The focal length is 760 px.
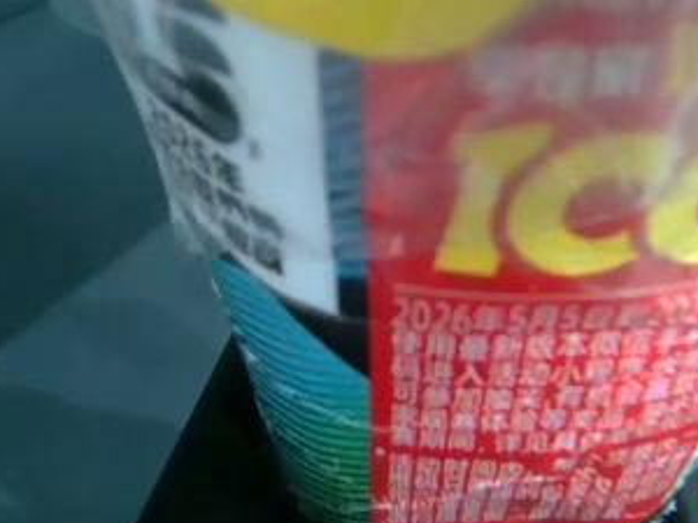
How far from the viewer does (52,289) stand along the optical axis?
288 millimetres

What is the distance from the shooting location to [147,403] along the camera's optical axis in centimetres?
26.3

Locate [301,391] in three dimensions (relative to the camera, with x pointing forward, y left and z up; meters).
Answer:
(0.059, 0.004, -0.010)

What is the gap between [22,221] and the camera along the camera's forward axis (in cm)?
30.7

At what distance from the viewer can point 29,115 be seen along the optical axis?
1.142 feet

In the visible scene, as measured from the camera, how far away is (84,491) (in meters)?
0.237

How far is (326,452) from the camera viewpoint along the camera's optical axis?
62mm

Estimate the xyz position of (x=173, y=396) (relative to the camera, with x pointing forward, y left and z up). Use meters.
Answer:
(0.266, 0.060, -0.046)

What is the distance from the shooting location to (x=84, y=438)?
0.818 ft

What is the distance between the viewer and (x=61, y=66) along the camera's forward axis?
1.234 feet

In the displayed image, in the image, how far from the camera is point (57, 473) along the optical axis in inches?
9.44

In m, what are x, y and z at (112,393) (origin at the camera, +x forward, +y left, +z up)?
(0.263, 0.079, -0.045)
